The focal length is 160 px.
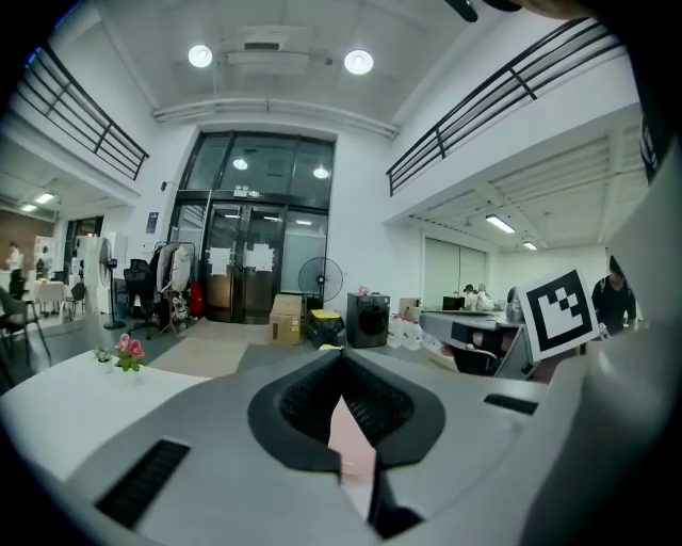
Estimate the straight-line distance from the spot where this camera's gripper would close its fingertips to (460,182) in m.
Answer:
2.771

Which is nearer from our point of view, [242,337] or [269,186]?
[242,337]

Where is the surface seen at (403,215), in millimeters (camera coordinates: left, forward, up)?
(-1400, 3381, 1189)

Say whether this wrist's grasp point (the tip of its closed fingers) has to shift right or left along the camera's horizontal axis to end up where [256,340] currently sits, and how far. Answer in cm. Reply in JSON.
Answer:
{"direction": "left", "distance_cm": 147.7}

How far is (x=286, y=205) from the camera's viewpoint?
3.495m

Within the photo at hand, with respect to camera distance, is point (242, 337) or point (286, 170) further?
point (286, 170)

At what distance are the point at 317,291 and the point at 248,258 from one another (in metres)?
1.683

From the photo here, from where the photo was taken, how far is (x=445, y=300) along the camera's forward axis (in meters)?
4.126

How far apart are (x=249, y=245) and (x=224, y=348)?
215.6cm

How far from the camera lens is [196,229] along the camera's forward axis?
297.3 centimetres

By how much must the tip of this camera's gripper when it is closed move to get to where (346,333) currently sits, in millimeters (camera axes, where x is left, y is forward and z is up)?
(-123, 3002, -1224)

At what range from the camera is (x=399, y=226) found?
13.172ft

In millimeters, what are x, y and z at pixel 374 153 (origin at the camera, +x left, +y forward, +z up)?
(-951, 3900, 3236)

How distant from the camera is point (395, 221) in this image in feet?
12.329

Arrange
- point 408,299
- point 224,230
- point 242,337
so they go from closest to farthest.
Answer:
point 242,337, point 224,230, point 408,299

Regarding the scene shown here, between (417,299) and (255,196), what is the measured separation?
4743 mm

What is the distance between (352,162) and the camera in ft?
12.192

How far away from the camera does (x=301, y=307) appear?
3.002 meters

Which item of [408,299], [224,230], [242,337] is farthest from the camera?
[408,299]

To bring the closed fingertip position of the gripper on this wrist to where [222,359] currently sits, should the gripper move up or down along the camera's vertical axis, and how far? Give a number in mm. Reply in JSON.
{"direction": "down", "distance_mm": 1167}

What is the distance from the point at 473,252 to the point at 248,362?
7042mm

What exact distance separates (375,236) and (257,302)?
312.7 cm

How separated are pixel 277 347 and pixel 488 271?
24.118 ft

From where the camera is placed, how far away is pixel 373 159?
388.0 centimetres

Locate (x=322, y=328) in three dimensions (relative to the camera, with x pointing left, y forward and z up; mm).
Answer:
(282, 2454, -938)

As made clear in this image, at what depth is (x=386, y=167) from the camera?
3.977 metres

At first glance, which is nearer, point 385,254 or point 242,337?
point 242,337
